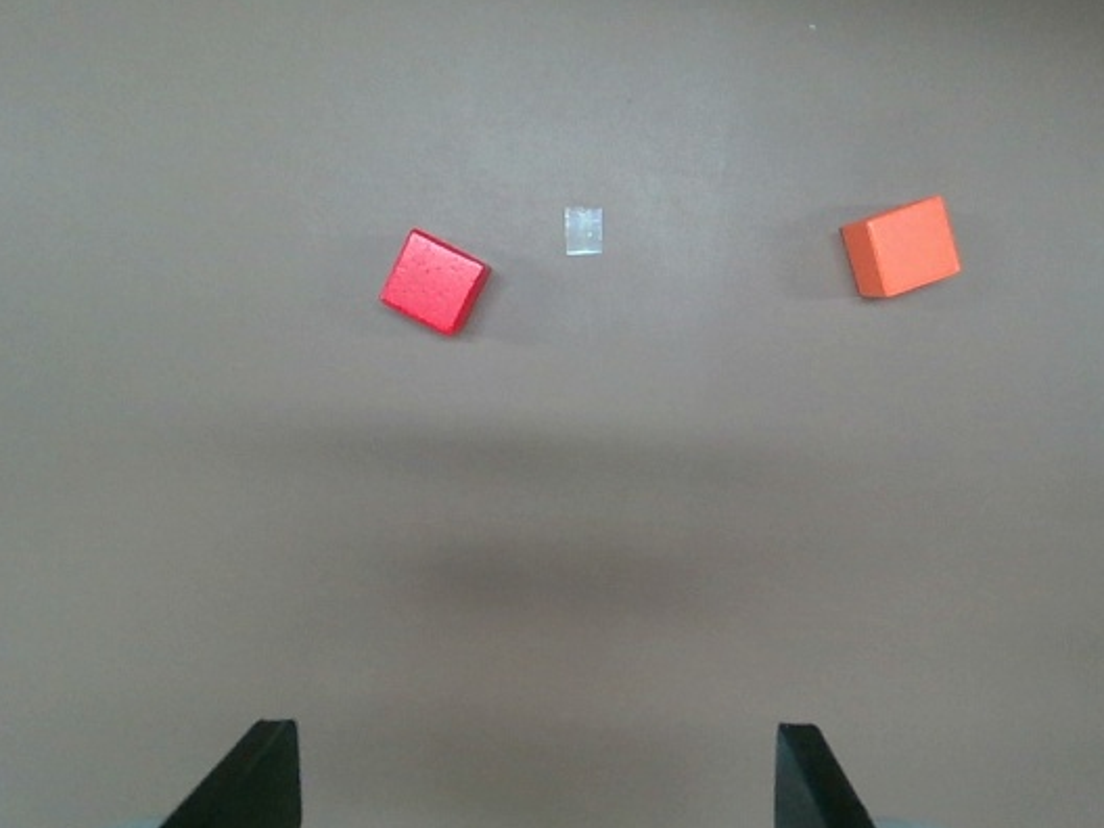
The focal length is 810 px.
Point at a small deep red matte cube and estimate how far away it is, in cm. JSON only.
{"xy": [433, 285], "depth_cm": 49.4}
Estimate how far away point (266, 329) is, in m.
0.54
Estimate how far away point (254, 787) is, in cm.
12.9
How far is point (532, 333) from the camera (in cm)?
54.7
